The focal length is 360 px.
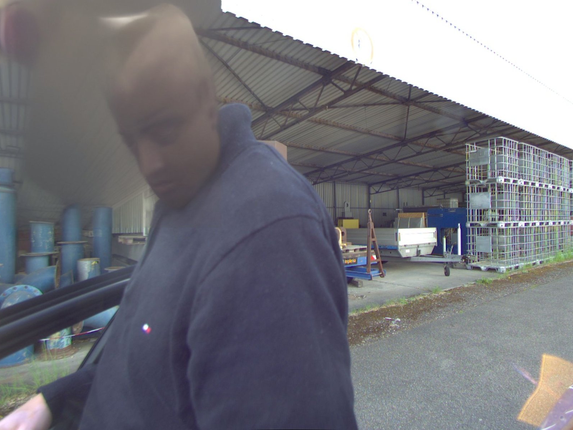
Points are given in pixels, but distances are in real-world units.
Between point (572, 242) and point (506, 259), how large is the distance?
19.3ft

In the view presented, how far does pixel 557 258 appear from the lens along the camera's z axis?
35.1ft

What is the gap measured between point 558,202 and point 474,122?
4.29 m

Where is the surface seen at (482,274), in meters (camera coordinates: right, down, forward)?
(5.23, 1.41, 8.45)

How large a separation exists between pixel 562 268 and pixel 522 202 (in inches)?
86.6

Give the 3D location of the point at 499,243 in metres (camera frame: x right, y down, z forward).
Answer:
(6.69, 0.81, 9.97)

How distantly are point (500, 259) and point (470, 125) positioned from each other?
7462 millimetres

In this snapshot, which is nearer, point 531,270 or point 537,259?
point 531,270

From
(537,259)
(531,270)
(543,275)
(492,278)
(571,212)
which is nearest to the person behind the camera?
(492,278)

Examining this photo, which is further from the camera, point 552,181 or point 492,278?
point 552,181

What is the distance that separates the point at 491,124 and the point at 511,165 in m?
4.56

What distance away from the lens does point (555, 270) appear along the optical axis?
8980mm

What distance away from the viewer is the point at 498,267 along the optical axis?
9242mm

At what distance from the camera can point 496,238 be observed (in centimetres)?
1006

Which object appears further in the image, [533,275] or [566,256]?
[566,256]

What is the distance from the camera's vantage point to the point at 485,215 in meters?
10.1

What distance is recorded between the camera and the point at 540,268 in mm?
9390

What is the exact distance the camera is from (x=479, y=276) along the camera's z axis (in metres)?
8.11

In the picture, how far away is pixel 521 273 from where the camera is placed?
8.53 m

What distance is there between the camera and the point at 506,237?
9.79 meters

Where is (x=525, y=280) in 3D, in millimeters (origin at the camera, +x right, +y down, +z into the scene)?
(5751, 1428, 7697)

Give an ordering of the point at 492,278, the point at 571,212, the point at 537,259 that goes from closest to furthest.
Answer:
the point at 492,278 → the point at 537,259 → the point at 571,212

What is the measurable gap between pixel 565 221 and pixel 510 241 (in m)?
3.65
